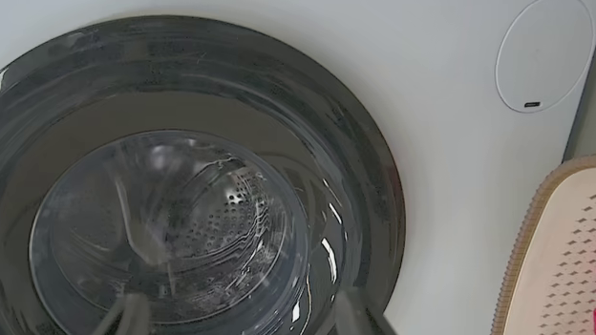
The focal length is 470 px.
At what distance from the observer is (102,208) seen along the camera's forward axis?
1.587ft

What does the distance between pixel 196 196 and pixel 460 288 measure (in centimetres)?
35.1

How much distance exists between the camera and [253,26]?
41.7cm

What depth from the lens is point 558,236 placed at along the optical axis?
463mm

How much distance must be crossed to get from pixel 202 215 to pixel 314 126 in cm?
17.2

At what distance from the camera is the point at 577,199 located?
44.2 centimetres

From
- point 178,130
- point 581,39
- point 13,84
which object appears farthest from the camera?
point 581,39

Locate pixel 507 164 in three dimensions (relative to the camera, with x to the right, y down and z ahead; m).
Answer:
(0.225, 0.000, 0.543)

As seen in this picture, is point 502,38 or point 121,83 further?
point 502,38

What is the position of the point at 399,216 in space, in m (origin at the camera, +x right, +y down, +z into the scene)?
(0.107, 0.054, 0.510)

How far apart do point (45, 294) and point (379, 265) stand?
0.370 m

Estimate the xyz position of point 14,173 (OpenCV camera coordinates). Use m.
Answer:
(-0.252, 0.004, 0.395)

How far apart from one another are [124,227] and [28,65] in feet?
0.677

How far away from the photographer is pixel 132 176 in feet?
1.578

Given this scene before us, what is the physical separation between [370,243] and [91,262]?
0.312m

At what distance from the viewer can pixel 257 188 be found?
1.716 ft

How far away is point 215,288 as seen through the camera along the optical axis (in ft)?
1.858

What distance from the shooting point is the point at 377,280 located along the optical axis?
53.3cm

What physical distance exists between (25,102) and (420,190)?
0.395m

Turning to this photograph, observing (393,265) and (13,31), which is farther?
(393,265)

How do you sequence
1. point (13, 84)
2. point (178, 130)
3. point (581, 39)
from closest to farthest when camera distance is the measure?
1. point (13, 84)
2. point (178, 130)
3. point (581, 39)

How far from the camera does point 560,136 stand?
1.796ft

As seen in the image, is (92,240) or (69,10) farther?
(92,240)
